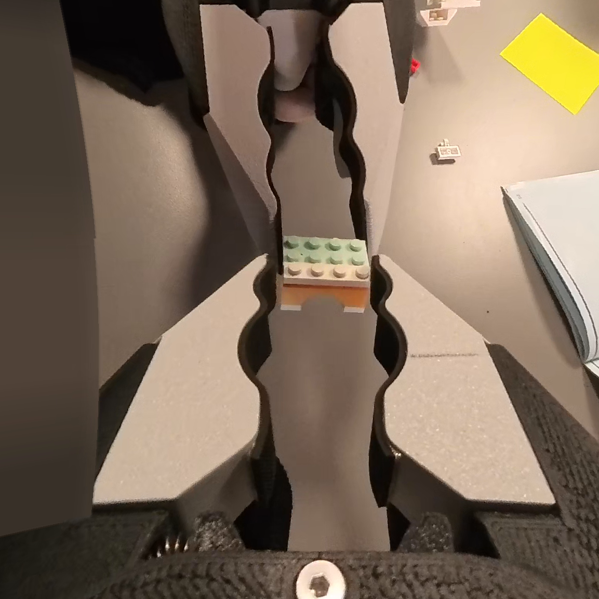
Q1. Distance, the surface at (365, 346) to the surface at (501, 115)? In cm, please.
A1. about 21.3 centimeters

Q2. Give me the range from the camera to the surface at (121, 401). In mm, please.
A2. about 83 millimeters

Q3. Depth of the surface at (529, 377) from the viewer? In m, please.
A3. about 0.083 meters

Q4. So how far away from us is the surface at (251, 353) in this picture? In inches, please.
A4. about 4.0 inches

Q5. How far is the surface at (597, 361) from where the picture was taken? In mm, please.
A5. about 246 millimeters

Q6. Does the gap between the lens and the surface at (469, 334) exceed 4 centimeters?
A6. yes

